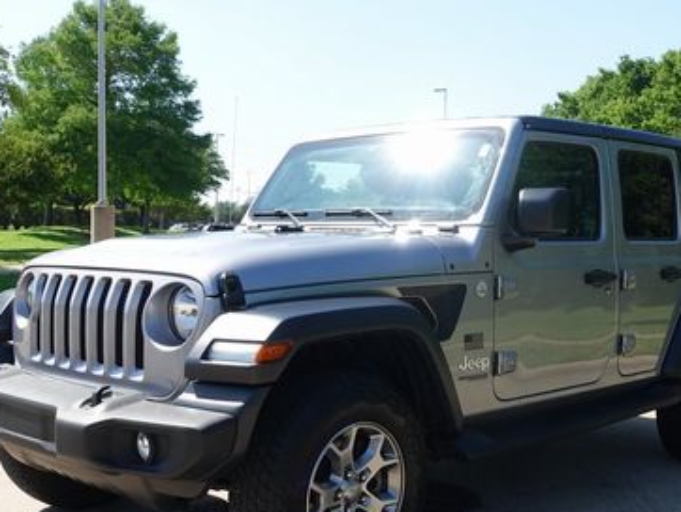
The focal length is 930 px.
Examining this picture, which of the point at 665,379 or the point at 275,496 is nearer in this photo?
the point at 275,496

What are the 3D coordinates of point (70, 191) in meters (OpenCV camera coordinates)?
(-14.29, -3.39, 49.92)

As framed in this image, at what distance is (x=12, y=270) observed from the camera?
2170 centimetres

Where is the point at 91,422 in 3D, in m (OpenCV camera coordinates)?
(-0.87, 0.58, 3.22)

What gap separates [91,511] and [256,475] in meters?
1.79

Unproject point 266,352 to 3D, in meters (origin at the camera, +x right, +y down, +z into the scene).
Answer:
(-0.26, 0.33, 3.18)

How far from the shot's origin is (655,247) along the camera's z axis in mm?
5306

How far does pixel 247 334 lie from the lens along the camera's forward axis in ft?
10.6

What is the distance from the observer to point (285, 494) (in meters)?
3.26

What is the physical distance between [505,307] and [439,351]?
1.90ft

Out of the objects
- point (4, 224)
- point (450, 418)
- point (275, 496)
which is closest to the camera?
point (275, 496)

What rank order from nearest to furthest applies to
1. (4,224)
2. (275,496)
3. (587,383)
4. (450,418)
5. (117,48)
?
(275,496)
(450,418)
(587,383)
(117,48)
(4,224)

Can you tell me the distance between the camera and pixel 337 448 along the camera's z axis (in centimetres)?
351

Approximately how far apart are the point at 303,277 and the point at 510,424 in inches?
56.9

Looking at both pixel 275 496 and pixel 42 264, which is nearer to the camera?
pixel 275 496

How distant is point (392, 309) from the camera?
3594 millimetres

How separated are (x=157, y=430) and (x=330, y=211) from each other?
184cm

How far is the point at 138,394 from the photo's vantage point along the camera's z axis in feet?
11.1

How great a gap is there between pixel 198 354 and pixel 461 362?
1.31 meters

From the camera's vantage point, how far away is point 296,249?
3662 mm

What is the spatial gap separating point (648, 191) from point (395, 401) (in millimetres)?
2527

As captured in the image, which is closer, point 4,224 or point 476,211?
point 476,211

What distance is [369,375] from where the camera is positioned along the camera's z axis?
11.9 ft
